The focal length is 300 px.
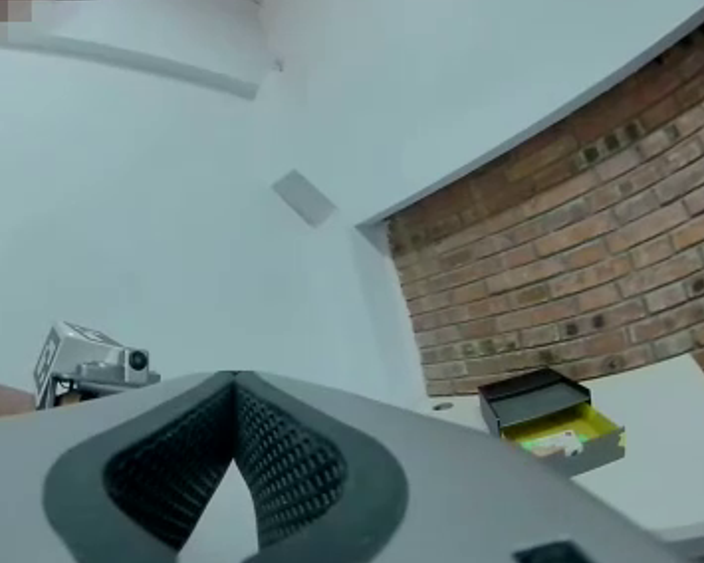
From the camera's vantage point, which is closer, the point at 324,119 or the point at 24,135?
the point at 24,135

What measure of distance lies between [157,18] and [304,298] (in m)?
1.423

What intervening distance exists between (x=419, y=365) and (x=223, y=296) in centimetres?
75.2

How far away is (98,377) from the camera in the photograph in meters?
0.179

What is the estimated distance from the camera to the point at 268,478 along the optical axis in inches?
3.51

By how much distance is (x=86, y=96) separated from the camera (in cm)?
58.7

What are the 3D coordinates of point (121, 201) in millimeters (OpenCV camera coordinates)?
(-633, -215, 644)

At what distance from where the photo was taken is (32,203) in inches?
17.55

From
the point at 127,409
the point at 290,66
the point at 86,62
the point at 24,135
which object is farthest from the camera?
the point at 290,66

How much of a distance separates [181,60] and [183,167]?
0.548 metres

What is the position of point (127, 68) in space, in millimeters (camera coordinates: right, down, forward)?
(-793, -812, 723)

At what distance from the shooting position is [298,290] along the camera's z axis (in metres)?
1.051

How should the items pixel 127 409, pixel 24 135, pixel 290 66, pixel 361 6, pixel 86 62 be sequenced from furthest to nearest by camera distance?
1. pixel 290 66
2. pixel 361 6
3. pixel 86 62
4. pixel 24 135
5. pixel 127 409

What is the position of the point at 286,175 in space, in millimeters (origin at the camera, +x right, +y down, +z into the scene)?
(-225, -389, 1038)

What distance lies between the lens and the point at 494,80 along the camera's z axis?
755 mm

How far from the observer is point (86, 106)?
1.921ft

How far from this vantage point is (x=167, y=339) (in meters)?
0.673

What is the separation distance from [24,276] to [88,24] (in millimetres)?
1056

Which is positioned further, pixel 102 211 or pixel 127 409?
pixel 102 211

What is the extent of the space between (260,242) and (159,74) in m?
0.821

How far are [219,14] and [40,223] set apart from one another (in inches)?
59.48

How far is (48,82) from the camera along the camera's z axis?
484 millimetres

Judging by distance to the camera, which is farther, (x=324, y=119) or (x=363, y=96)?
(x=324, y=119)
